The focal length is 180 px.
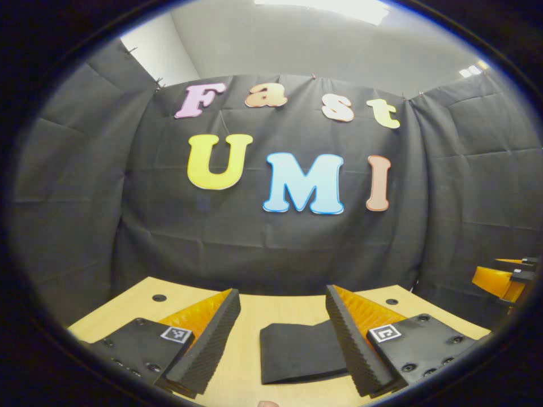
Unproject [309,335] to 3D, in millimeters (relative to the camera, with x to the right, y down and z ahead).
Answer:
(93, 395, 349)

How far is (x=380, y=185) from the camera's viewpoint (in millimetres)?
763

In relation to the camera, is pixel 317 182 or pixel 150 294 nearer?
pixel 150 294

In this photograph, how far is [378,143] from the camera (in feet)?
2.63

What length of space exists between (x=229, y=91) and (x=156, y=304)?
1281 millimetres

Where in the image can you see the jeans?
[298, 351]

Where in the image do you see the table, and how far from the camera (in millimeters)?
(147,302), 428 millimeters

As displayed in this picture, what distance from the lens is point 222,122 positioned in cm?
87.3

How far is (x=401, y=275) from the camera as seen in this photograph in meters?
0.73

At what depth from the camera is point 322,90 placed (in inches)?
35.08

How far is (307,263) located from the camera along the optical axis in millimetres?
728

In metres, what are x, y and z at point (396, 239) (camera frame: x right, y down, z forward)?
(0.644, 0.212, 0.755)

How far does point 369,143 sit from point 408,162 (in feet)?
0.90

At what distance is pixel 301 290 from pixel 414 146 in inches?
43.67

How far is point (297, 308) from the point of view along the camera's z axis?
1.685 ft

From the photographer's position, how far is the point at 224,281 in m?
0.74

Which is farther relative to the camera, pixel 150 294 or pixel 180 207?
pixel 180 207

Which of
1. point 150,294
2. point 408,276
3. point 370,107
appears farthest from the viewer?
point 370,107

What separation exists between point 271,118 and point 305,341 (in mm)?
1052
